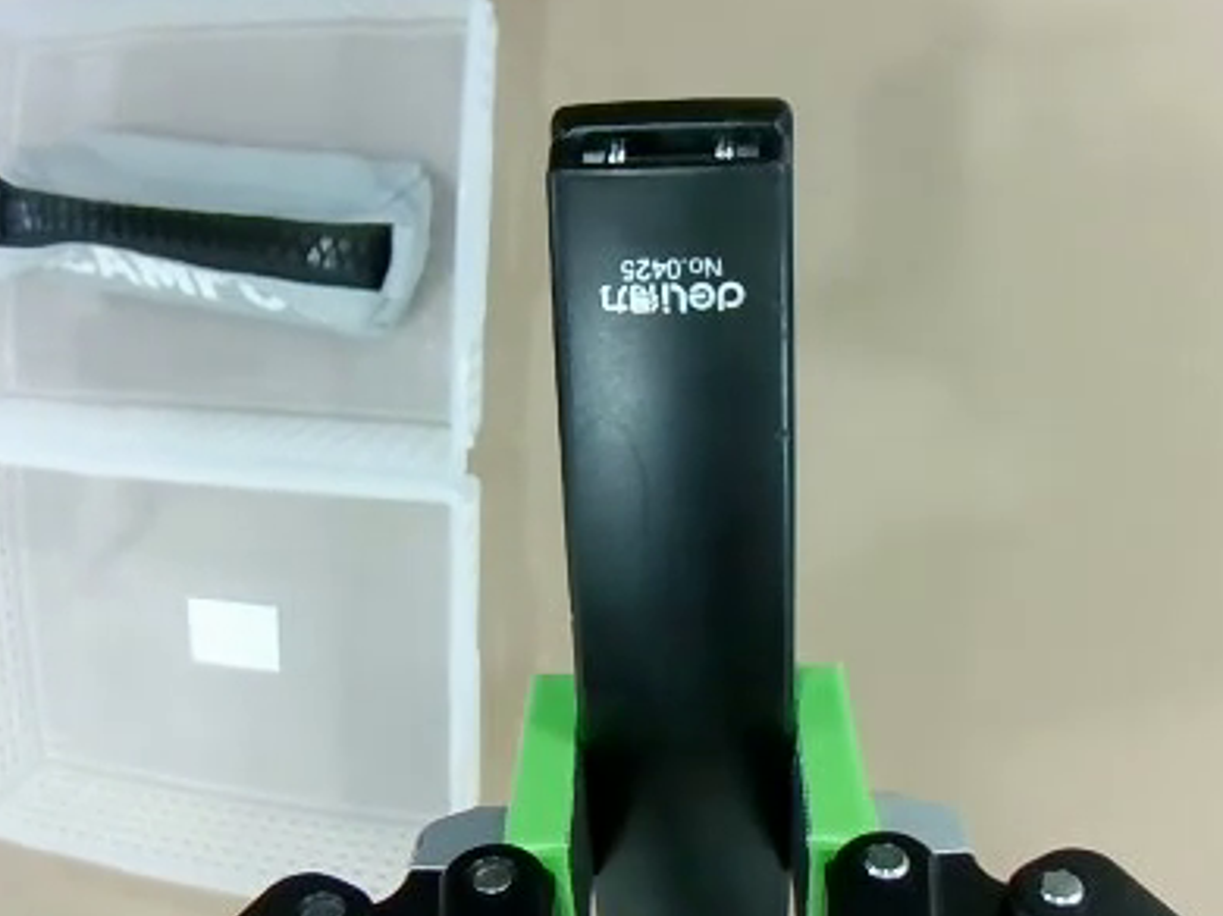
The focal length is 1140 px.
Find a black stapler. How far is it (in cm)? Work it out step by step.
Location: (669, 591)
Opposite edges: (564, 535), (793, 531)
Size in pixels = √((793 − 564)² + (535 − 531)²) = 229 px
Real size ≈ 2.4 cm
Distance = focal length × real size / size in pixels = 1140 × 2.4 / 229 = 11.9 cm
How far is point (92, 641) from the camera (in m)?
0.554
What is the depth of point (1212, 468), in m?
0.510
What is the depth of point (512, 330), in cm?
51.8
